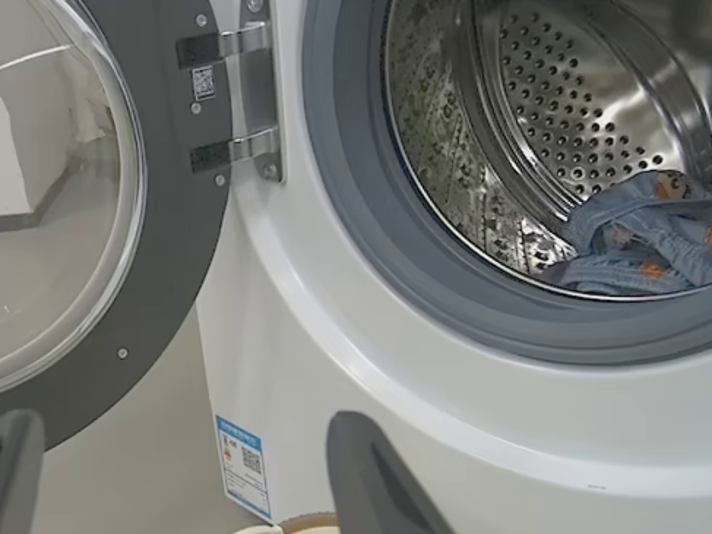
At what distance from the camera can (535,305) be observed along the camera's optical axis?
486 mm

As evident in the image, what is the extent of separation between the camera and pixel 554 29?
2.189 feet

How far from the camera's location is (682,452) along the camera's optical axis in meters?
0.432

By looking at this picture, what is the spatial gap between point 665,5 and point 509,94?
0.409 ft

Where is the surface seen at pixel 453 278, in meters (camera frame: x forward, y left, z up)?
(0.500, -0.061, -0.009)

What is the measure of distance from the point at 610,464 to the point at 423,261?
0.163 metres

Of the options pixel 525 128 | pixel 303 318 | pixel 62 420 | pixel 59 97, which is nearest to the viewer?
pixel 59 97

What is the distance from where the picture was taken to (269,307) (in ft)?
1.848

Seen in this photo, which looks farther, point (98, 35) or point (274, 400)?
point (274, 400)

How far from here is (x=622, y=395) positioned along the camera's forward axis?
44.5 centimetres

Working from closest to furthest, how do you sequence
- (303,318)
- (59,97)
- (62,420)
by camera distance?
(59,97), (62,420), (303,318)

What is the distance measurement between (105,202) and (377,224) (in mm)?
181

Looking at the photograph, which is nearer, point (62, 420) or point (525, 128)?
point (62, 420)

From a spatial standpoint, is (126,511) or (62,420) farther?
(126,511)

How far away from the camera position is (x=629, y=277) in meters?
0.541

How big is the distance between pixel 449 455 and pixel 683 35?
1.212ft

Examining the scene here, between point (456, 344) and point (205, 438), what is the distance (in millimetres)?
446

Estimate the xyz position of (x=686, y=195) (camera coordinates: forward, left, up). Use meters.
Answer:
(0.569, -0.220, 0.047)

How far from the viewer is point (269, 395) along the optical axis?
24.00 inches

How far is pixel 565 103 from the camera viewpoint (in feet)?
2.198

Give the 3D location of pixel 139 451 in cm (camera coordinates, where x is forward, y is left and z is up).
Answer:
(81.3, 25.1, -22.0)

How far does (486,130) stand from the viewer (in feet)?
2.239

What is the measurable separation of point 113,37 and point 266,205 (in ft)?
0.577
